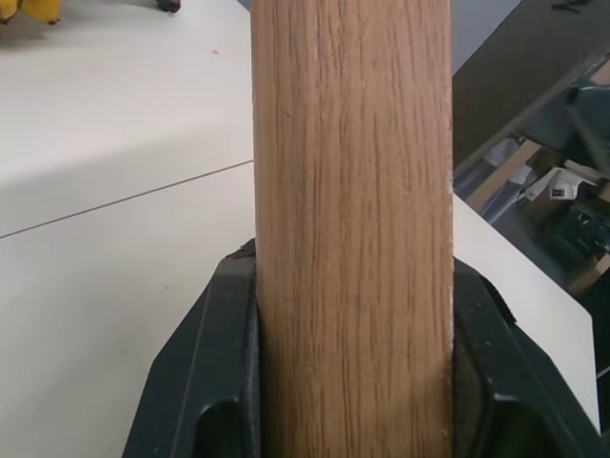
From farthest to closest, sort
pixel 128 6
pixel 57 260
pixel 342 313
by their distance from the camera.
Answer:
pixel 128 6
pixel 57 260
pixel 342 313

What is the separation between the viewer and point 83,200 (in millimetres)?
268

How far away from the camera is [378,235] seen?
0.223 feet

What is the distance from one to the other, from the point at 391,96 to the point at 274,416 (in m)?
0.051

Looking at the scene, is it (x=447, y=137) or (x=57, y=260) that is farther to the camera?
(x=57, y=260)

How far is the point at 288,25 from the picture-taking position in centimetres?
6.8

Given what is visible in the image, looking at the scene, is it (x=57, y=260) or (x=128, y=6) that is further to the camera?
(x=128, y=6)

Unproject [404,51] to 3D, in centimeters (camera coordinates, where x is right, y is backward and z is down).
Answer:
(1.5, -6.9, -2.6)

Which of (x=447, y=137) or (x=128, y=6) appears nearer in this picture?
(x=447, y=137)

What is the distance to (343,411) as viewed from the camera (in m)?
0.068

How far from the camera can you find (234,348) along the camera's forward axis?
0.210 ft

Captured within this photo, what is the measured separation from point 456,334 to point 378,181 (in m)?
0.026

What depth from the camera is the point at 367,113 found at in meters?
0.068

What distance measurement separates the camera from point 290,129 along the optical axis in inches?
2.69

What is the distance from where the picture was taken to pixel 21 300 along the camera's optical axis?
20.7 centimetres

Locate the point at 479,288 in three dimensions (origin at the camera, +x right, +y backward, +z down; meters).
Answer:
(0.029, -0.078, 0.010)

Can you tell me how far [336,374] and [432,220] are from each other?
0.026 metres

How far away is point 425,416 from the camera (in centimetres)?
6.8

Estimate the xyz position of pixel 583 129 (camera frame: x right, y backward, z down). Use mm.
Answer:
(68, -114, -24)

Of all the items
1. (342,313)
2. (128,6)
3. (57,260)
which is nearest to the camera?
(342,313)

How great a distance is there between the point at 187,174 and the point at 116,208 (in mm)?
73

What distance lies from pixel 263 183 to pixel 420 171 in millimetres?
24
